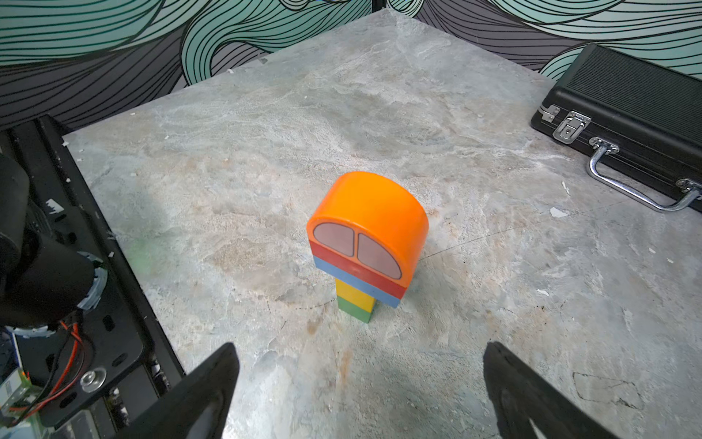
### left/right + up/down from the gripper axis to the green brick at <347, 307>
Shift 0.010 m to the left and 0.081 m down.

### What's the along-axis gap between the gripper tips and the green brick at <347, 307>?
0.104 m.

